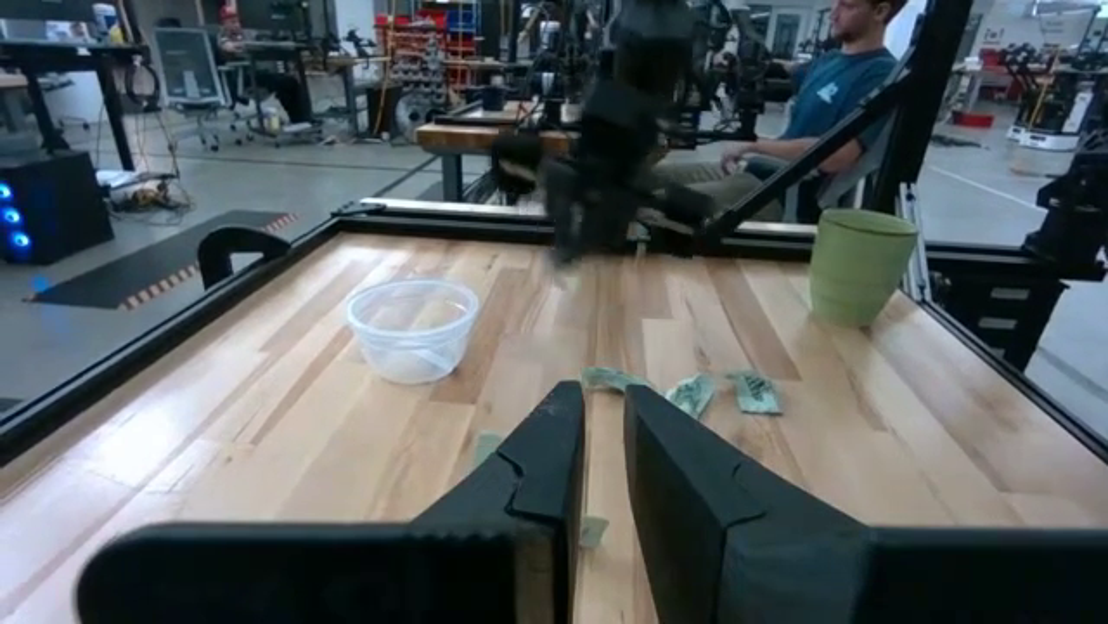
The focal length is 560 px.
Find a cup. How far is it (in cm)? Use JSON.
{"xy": [863, 240], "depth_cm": 52.4}
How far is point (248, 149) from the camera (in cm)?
467.8
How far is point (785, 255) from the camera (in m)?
0.739
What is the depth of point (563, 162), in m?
0.423
